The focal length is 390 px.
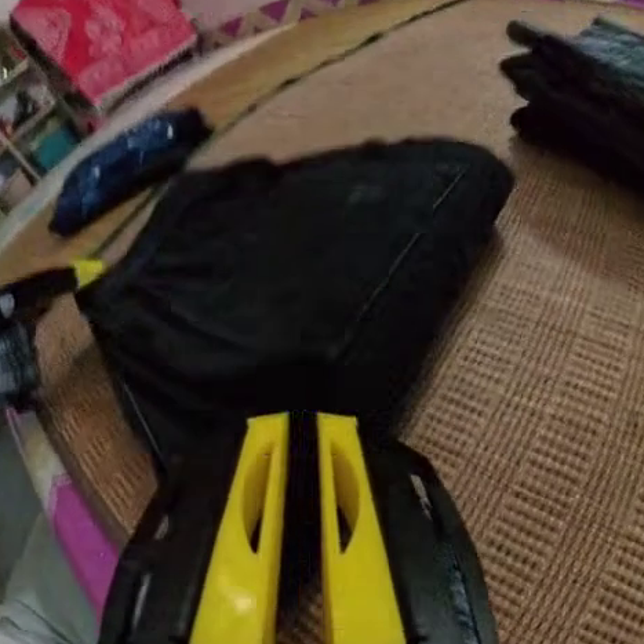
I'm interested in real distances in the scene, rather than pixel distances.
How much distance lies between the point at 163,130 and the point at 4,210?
96.59 inches

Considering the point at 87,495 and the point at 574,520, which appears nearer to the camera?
the point at 574,520

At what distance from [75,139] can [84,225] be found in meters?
2.45

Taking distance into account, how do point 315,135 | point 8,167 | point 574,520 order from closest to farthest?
point 574,520
point 315,135
point 8,167

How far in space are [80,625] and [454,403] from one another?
544mm

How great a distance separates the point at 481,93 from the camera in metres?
0.54

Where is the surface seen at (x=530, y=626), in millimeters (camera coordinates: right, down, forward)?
(98, 129, 124)

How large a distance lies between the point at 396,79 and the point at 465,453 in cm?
72.1

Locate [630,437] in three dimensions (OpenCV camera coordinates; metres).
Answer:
(0.168, 0.051, 0.167)

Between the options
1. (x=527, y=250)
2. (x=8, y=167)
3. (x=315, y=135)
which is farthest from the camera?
(x=8, y=167)

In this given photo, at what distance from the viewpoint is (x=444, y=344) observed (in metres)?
0.25

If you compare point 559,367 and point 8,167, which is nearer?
point 559,367

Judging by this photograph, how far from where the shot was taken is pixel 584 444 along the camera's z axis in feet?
0.57

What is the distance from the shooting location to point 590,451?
17.1 centimetres

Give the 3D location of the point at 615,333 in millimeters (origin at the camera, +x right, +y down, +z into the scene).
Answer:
(186, -4, 212)

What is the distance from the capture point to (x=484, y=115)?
480 millimetres

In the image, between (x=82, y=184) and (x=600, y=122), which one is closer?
(x=600, y=122)

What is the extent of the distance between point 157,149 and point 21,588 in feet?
2.75

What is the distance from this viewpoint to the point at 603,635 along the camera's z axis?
109 mm

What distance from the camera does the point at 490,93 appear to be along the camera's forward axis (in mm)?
529

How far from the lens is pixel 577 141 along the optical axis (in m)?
0.33

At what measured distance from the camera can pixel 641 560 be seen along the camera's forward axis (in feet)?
0.41

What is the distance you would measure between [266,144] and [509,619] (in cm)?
69.7
